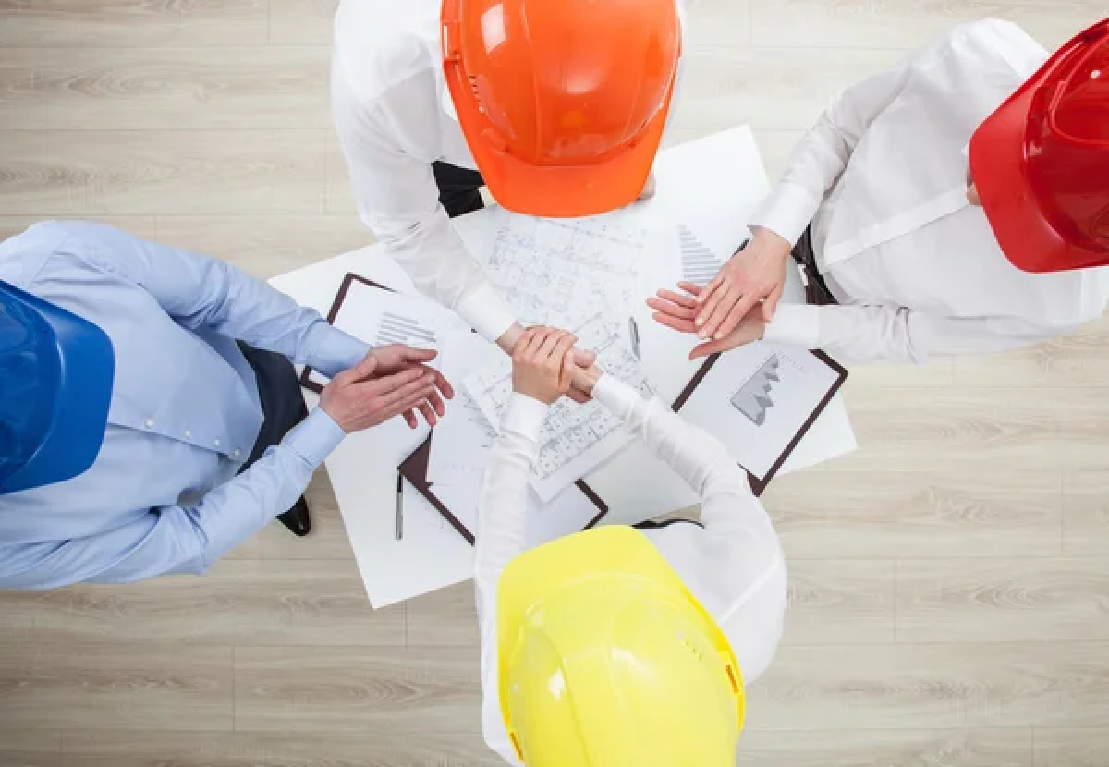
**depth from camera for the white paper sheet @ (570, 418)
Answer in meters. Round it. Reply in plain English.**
Depth: 1.5 meters.

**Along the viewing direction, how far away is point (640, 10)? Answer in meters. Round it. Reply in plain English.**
About 1.0 meters.

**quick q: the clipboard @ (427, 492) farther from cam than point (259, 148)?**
no

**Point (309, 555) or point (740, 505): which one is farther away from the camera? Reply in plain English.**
Point (309, 555), it's more distant.

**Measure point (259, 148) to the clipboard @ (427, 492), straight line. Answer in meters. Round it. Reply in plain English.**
Somewhere around 0.9 meters.

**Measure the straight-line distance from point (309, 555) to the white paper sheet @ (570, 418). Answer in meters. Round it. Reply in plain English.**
About 0.7 meters apart.

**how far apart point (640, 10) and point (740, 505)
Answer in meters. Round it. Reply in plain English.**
The distance is about 0.6 meters.

